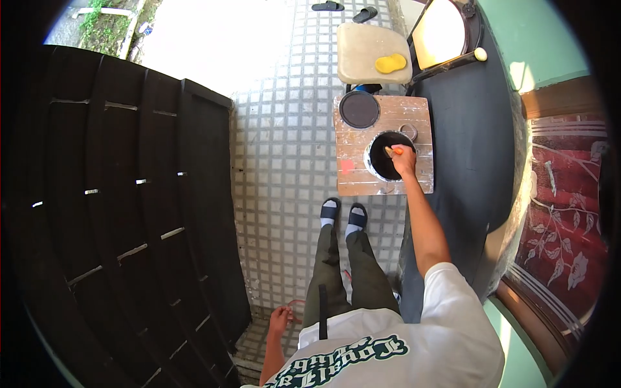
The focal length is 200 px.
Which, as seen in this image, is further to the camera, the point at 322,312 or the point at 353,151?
the point at 353,151

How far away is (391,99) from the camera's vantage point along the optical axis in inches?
29.85

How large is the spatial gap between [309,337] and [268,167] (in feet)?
3.603

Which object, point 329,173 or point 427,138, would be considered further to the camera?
point 329,173

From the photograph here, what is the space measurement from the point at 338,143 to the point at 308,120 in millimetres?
527

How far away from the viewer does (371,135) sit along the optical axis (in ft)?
2.612

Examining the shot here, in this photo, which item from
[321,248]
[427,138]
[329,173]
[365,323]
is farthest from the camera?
[329,173]

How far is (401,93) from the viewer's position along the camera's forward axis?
44.26 inches

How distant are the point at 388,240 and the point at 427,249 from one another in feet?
3.254

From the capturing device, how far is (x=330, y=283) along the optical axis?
0.726m

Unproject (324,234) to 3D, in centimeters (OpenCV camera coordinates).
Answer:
(8.2, 22.8, 114.6)

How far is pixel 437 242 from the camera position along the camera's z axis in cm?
35.0

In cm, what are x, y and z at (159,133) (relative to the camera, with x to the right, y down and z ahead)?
(-77.5, -31.9, 76.2)

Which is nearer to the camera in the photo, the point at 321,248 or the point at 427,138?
the point at 427,138

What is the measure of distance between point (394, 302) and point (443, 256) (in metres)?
0.358

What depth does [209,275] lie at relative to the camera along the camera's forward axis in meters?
1.053

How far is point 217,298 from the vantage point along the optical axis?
1084mm

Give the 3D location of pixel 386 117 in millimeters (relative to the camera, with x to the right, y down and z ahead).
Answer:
(330, -341, 776)

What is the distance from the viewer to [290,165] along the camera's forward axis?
1.323m

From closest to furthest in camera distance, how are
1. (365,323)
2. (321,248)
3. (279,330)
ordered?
(365,323) < (279,330) < (321,248)

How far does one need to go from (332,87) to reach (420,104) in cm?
65.4

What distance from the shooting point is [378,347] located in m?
0.229

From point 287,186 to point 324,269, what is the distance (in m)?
0.694
